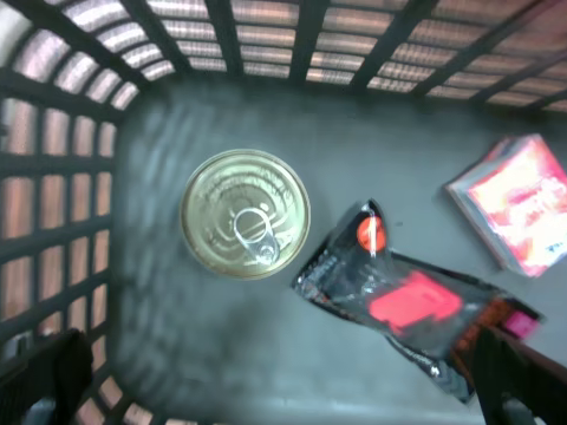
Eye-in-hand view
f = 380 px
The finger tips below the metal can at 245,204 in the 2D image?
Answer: Yes.
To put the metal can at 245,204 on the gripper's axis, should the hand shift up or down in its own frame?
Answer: Down.
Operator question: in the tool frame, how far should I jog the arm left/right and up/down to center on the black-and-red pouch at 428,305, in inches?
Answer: Right 3.7 in and down 3.5 in.
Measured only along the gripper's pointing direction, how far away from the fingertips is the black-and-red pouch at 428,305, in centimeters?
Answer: ~12.4 cm.
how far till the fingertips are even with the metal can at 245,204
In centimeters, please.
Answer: ~13.1 cm.
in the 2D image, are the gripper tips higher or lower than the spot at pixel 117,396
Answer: Higher.
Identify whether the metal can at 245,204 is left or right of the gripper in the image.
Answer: Left.
